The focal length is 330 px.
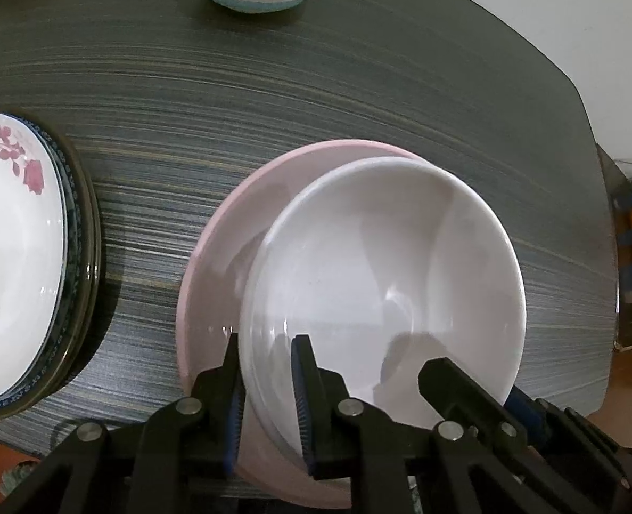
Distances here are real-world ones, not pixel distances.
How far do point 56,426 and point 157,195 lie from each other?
15.7cm

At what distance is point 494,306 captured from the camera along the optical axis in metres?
0.126

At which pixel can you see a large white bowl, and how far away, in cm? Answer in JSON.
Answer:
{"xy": [386, 272], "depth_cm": 14.6}

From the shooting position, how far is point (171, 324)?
16.4 cm

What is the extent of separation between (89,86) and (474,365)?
0.912 ft

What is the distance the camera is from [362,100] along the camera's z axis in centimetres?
22.6

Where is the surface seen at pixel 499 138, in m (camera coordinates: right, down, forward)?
(0.189, -0.115, 0.278)

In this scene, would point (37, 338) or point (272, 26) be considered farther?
point (272, 26)

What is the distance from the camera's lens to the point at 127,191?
0.164 meters

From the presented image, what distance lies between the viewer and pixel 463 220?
123 mm

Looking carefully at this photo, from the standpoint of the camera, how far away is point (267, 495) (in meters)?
0.168

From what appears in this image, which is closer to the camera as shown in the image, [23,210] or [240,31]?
[23,210]

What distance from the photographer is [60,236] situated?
0.388 ft

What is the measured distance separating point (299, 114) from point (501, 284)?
161mm

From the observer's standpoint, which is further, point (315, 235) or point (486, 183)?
point (486, 183)

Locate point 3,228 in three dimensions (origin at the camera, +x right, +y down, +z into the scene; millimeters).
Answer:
(-175, -16, 122)

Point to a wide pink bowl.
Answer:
(220, 250)

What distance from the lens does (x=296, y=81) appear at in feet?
0.688

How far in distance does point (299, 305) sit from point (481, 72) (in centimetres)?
33.6
